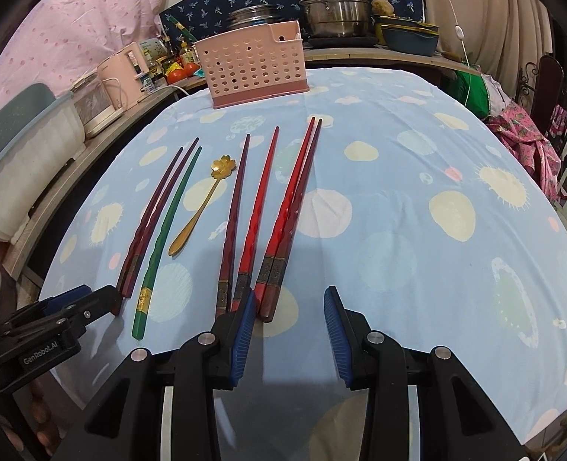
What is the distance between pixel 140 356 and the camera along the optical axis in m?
0.061

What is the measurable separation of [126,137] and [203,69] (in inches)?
11.30

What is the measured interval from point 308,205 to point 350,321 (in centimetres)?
10.4

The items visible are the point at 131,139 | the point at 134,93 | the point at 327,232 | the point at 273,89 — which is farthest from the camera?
the point at 134,93

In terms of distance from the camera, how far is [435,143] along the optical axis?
0.201 m

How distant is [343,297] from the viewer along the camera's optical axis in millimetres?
125

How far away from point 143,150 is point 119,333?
31.8cm

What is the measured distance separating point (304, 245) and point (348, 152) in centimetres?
11.5

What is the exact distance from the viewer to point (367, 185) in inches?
6.97

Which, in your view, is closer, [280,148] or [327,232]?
[327,232]

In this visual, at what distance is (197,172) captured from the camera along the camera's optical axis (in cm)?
24.0

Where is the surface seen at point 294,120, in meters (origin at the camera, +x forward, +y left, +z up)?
(0.272, -0.014, 0.141)

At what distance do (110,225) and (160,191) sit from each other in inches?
3.08

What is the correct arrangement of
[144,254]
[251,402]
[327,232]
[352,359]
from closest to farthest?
[352,359]
[251,402]
[327,232]
[144,254]

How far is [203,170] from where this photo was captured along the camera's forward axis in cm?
24.0

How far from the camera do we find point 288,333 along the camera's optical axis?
0.384 ft

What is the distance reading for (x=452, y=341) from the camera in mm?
91

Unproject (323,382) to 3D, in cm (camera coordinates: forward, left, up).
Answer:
(9.6, -1.9, -7.6)

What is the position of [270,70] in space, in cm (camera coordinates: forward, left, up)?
(33.5, 2.4, 28.1)

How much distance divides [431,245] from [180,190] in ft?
0.762

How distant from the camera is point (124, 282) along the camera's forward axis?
0.527 ft

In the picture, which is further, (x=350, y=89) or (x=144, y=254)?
(x=350, y=89)

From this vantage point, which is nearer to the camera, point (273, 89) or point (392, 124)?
point (392, 124)
